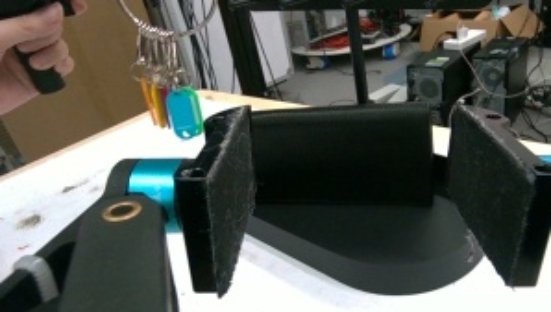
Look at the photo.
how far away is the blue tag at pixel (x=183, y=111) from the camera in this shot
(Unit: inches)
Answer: around 15.5 in
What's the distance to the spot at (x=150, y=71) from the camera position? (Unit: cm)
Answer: around 38.0 cm
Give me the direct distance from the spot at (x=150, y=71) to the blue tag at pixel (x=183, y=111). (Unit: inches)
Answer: around 1.8 in
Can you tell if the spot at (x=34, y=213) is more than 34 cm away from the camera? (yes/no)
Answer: yes
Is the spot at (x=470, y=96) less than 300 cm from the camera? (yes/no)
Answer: yes
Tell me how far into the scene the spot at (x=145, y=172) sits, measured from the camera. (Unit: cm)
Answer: around 8.9 cm
